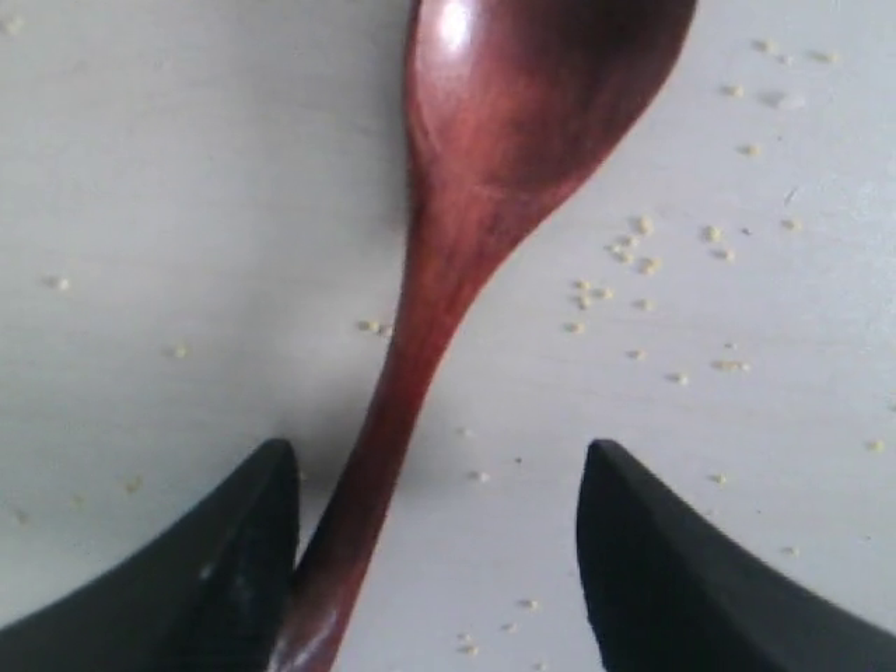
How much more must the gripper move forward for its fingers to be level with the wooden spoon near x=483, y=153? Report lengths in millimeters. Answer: 5
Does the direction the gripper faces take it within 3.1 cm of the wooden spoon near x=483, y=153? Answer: No
